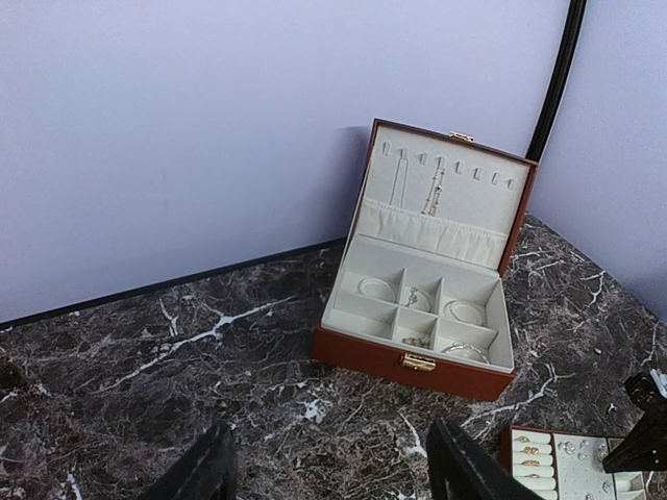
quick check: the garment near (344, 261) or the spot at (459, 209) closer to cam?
Garment not found.

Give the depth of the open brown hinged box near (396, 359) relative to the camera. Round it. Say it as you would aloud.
Thirty-seven centimetres.

